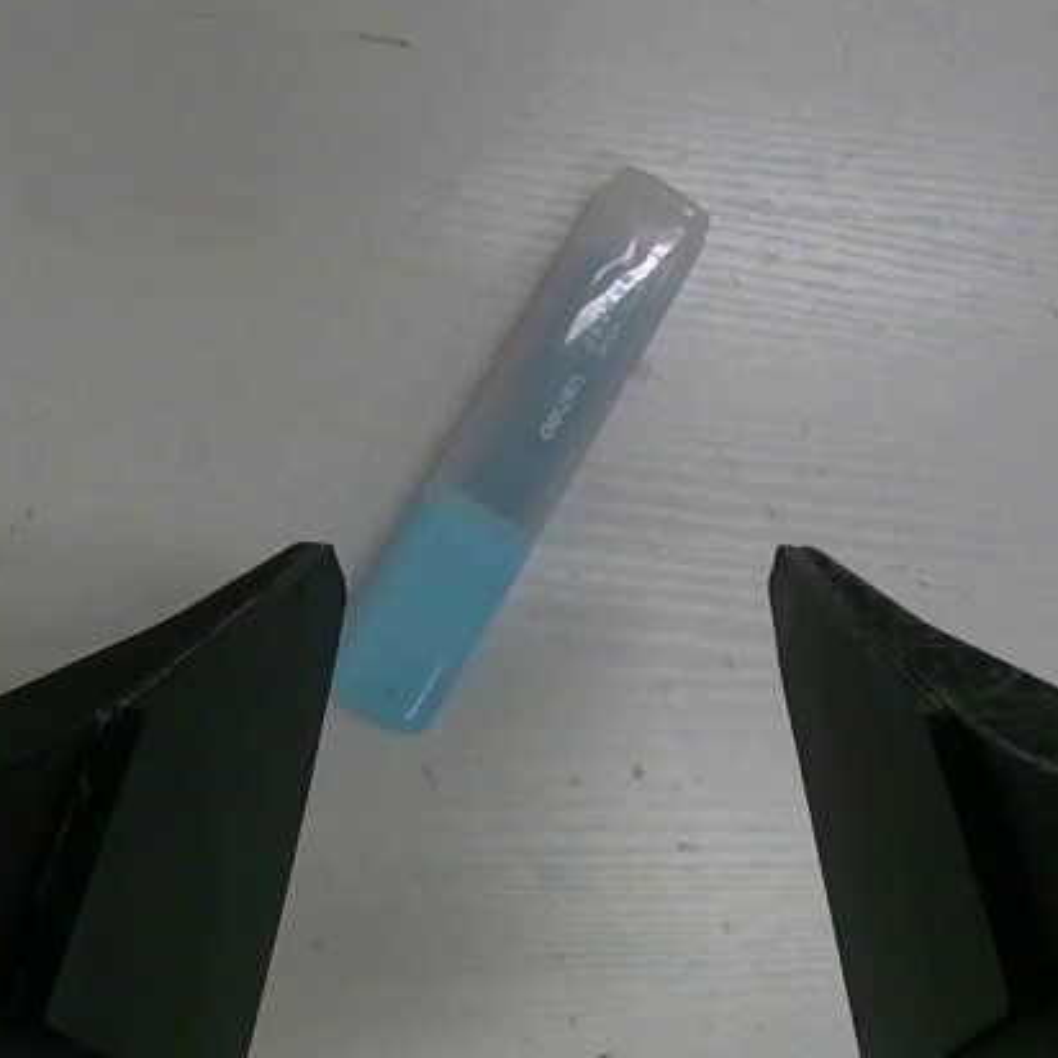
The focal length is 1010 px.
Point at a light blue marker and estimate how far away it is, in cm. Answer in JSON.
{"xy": [440, 584], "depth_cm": 18.8}
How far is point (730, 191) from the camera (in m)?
0.210
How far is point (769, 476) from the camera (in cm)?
21.3
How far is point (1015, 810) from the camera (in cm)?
6.3
